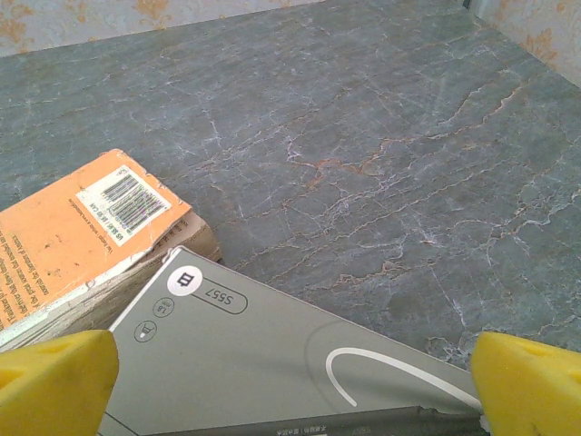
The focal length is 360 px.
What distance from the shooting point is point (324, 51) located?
0.327 metres

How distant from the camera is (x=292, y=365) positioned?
11.8cm

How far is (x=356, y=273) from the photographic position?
0.179 m

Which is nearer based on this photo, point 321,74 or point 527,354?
point 527,354

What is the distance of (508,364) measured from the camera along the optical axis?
7.9 cm

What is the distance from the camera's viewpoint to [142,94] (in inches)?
11.86

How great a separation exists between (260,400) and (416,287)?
0.095 m

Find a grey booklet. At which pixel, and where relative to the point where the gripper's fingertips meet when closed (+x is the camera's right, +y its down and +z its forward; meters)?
[272,363], offset (-0.008, 0.015, 0.025)

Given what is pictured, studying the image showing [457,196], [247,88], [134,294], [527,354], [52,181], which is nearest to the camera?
[527,354]

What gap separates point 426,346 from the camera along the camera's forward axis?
154 mm

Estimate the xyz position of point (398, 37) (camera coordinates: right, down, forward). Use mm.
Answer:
(98, -168, 334)

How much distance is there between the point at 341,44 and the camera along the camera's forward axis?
1.090 feet

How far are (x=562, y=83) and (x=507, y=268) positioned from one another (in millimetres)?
189

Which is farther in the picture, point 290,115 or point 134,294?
point 290,115

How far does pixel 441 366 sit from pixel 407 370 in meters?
0.011

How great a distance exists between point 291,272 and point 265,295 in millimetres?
47

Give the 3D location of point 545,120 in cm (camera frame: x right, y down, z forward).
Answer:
(17.4, -6.6, 24.4)

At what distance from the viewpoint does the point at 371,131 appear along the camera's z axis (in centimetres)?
24.9
